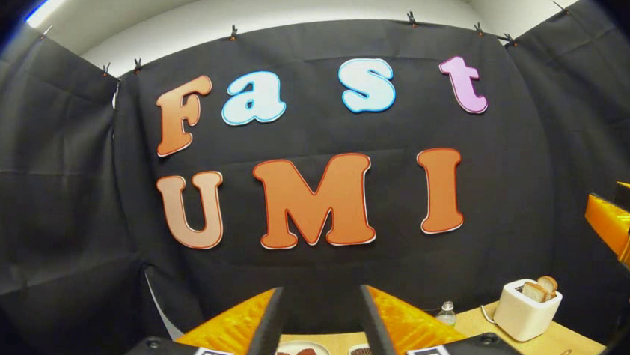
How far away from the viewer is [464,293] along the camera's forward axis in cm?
54.6

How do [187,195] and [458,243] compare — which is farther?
[187,195]

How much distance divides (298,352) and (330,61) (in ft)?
3.438

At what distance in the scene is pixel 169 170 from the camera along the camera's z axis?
764 mm

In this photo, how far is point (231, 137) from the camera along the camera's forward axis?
0.732 meters

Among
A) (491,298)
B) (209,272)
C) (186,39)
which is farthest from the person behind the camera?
(186,39)

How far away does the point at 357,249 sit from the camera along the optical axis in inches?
25.95

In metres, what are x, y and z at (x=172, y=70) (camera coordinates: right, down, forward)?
(-0.608, -0.526, 0.798)

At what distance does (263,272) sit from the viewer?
0.696 m

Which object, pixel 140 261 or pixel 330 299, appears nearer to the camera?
pixel 330 299

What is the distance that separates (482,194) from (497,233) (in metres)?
0.150

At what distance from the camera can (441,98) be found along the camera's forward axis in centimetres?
66.3

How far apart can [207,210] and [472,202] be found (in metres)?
0.846

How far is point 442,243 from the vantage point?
621 mm

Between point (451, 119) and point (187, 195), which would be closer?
point (451, 119)

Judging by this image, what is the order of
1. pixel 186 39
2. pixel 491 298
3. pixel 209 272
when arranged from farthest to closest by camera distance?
pixel 186 39 → pixel 209 272 → pixel 491 298

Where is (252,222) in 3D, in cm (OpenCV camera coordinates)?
(-19.2, 15.7, 70.4)

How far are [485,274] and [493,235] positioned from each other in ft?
0.458

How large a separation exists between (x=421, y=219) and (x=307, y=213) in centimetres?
33.9

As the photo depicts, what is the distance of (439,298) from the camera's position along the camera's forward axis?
0.567 metres

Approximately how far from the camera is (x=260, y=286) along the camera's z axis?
2.291ft

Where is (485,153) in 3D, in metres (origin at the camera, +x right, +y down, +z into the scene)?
(0.549, -0.095, 0.629)

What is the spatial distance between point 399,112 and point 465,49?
1.601 feet
